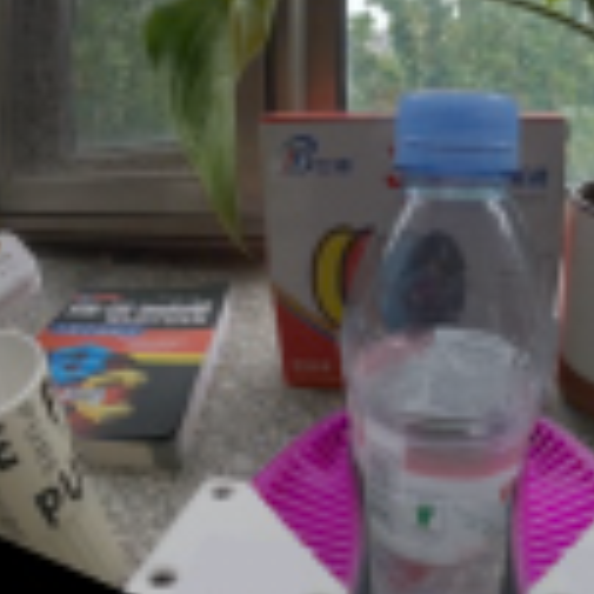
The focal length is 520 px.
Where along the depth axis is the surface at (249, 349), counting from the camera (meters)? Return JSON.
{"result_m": 0.480}
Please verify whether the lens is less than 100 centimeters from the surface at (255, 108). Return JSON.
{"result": true}
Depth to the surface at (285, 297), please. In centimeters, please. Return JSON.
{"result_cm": 38.7}
